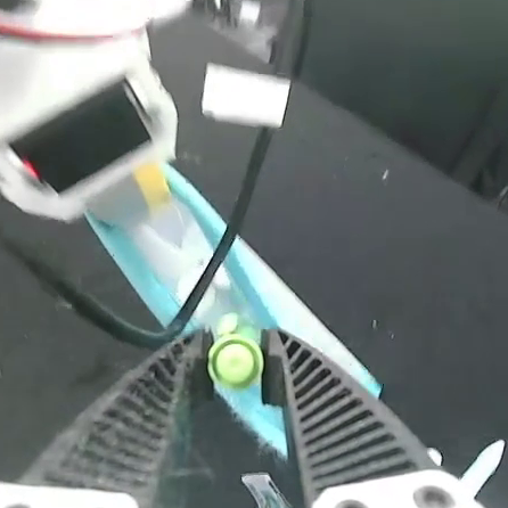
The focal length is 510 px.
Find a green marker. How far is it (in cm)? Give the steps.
Location: (235, 353)
Edges: (213, 344), (263, 361)
Apparent size = sqrt((263 - 213)^2 + (361 - 344)^2) = 53 px
Physical size ≈ 1.2 cm
Distance = focal length * physical size / apparent size = 510 * 1.2 / 53 = 11.5 cm
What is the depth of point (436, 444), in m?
0.31
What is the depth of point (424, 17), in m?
0.71
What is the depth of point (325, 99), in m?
0.52
